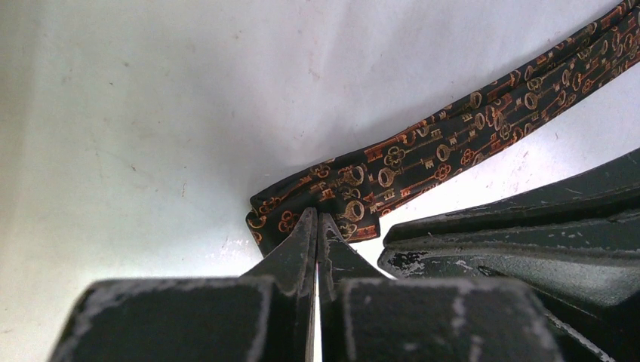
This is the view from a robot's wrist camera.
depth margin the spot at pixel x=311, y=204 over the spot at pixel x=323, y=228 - 27 millimetres
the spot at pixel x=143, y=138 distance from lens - 119 millimetres
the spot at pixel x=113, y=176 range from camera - 117 millimetres
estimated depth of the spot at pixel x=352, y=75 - 151 millimetres
